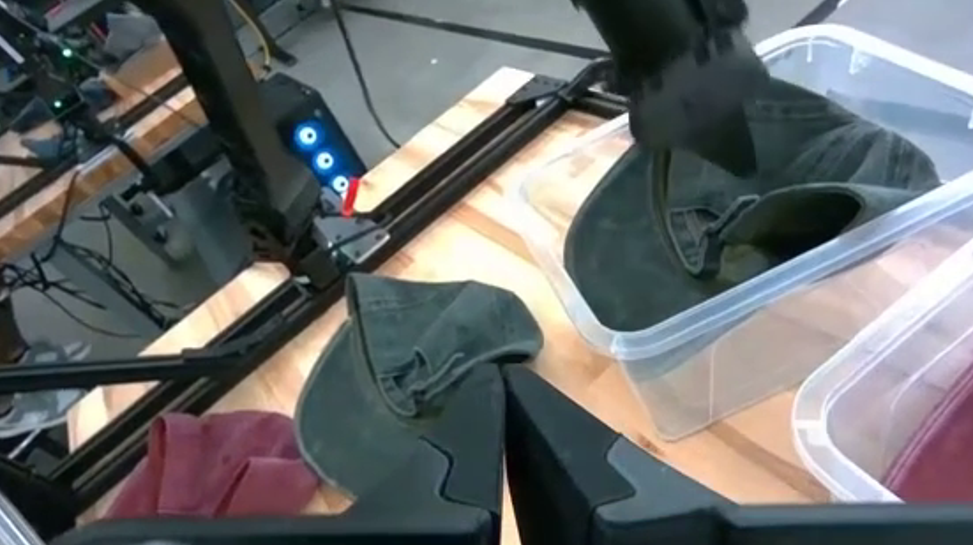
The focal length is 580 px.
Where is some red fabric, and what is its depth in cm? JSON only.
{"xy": [202, 466], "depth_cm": 52.8}
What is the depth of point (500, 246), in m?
0.603
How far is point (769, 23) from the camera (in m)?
2.143
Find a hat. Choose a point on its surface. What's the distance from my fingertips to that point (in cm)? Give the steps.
Where the fingertips would meet: at (513, 395), depth ≈ 10.9 cm
Hat: at (426, 328), depth ≈ 51.8 cm
Forward = object depth − fingertip depth = 51.8 − 10.9 = 40.9 cm
Right of the fingertips ≈ -3.8 cm
Down from the fingertips ≈ 0.9 cm
Total distance = √(forward² + right² + down²) = √(40.9² + (-3.8)² + 0.9²) = 41.1 cm
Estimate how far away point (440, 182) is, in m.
0.707
